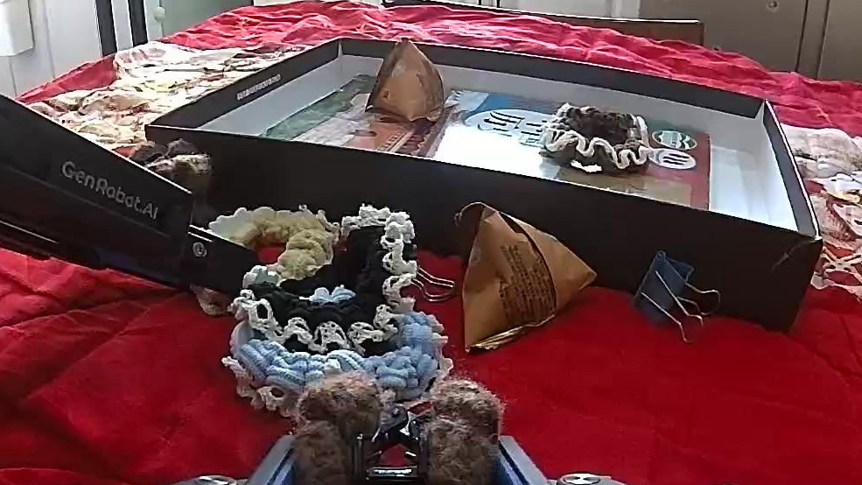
Counting items across the picture from one side, which side, left or right, should you count from for the blue binder clip to be counted after the paper pyramid?
Left
If someone accidentally deleted half the image and the blue binder clip survived, which half went, right or left?
Left
With fake shallow focus locked on the nearest part of the scene, which of the blue binder clip or the paper pyramid would look crisper?
The blue binder clip
If a ripple spread out evenly in all directions from the camera, which object would it pass second, the blue binder clip or the paper pyramid?
The paper pyramid
